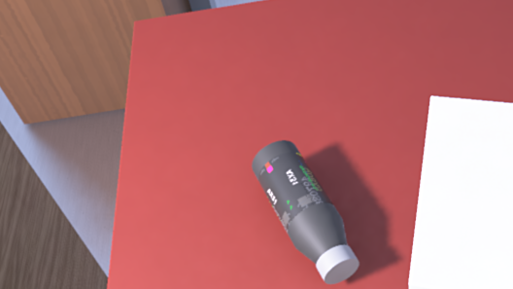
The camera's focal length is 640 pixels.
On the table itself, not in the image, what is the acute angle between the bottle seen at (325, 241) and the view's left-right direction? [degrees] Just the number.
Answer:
66
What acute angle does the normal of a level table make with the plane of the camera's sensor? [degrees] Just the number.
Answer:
50
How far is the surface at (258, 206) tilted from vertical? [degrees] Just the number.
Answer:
90
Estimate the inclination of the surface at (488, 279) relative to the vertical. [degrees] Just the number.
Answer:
90
